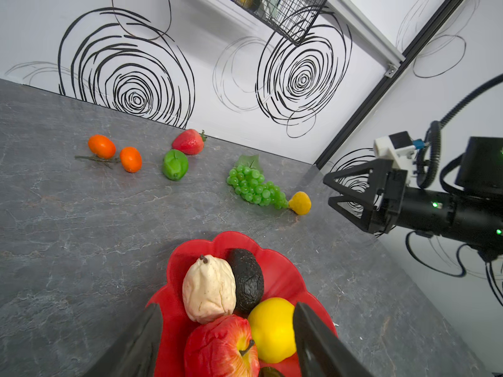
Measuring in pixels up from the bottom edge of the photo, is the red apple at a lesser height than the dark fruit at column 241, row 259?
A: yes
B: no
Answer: A
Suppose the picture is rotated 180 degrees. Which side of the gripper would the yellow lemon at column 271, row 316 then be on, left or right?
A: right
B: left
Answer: B
